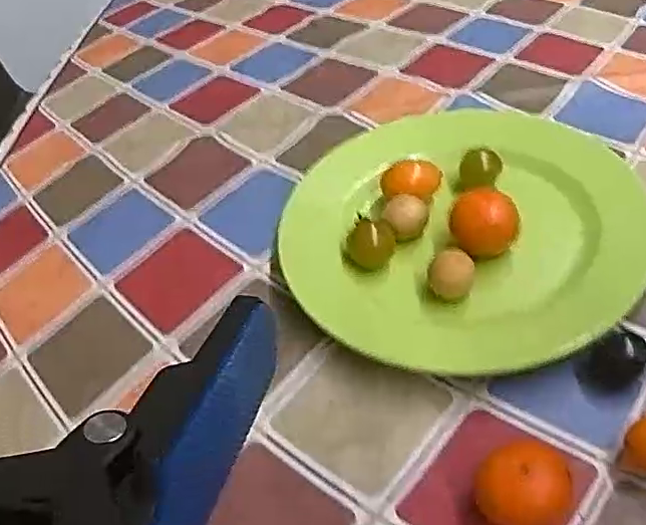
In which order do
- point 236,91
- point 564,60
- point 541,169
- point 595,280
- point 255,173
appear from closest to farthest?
point 595,280 → point 541,169 → point 255,173 → point 564,60 → point 236,91

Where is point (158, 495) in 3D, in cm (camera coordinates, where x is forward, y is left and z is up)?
(7.8, 2.3, -3.2)

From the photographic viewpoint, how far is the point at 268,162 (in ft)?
1.46

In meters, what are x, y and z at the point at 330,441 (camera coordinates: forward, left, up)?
(0.280, -0.001, -0.083)

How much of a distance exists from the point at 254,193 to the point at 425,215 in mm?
132

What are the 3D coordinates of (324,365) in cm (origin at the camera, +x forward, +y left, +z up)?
(31.1, 0.0, -5.2)

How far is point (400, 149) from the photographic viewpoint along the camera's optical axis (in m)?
0.40

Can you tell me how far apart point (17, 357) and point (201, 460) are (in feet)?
1.02

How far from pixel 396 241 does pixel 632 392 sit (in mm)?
154

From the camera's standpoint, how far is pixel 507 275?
1.060ft

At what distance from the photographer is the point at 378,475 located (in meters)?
0.26

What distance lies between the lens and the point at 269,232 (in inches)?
15.34

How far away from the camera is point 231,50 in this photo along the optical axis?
0.59 metres

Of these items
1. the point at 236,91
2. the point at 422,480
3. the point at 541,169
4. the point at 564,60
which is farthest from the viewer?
the point at 236,91

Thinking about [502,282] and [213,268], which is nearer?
[502,282]

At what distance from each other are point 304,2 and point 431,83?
9.97 inches

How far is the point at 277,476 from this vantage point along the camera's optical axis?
0.27 metres

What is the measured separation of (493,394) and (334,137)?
0.794 ft

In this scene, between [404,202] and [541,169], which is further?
[541,169]

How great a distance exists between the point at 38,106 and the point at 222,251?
0.34 metres

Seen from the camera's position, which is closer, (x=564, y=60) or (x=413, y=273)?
(x=413, y=273)

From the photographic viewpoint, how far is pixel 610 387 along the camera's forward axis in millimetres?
266

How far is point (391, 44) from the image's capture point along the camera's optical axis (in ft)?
1.79
